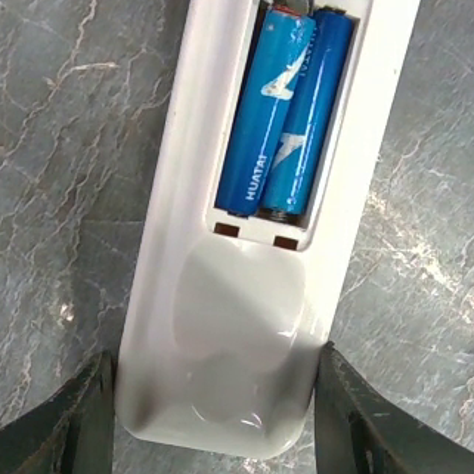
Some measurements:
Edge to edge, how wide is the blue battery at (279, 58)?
Maybe 0.4in.
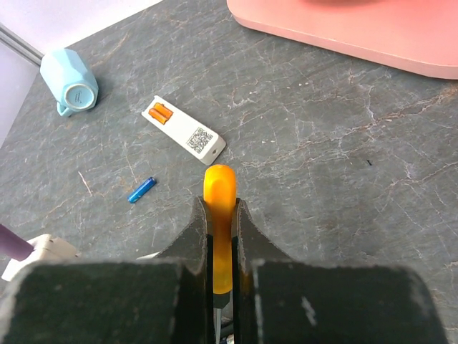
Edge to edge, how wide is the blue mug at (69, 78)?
Maybe 2.9in.
